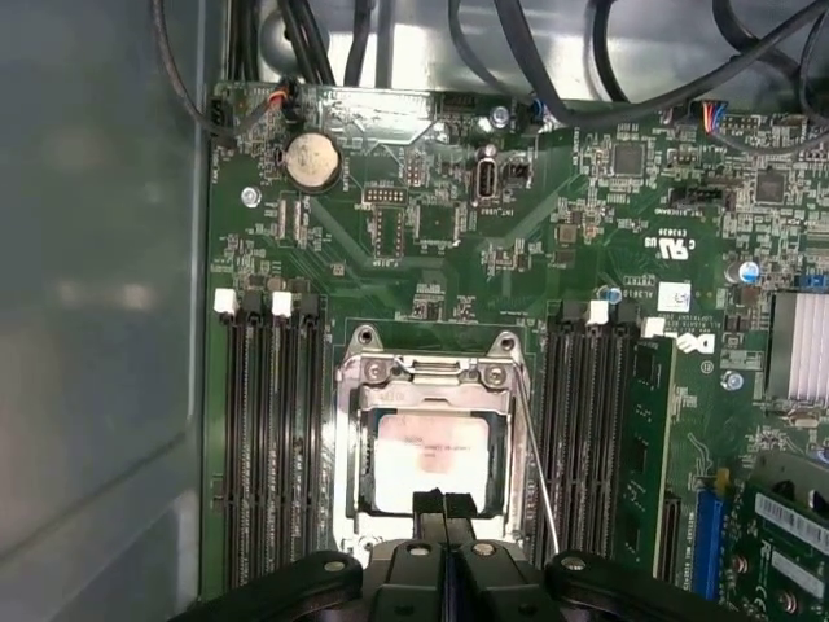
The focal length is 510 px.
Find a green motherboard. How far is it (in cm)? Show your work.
Pixel: (442, 220)
Opposite edges: (206, 341), (768, 346)
Size in pixels = √((768 − 206)² + (346 − 341)²) = 562 px
Real size ≈ 22.7 cm
Distance = focal length × real size ÷ size in pixels = 510 × 22.7 ÷ 562 = 20.6 cm
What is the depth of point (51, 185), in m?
0.11
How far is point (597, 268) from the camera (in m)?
0.20
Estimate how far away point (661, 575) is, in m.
0.20
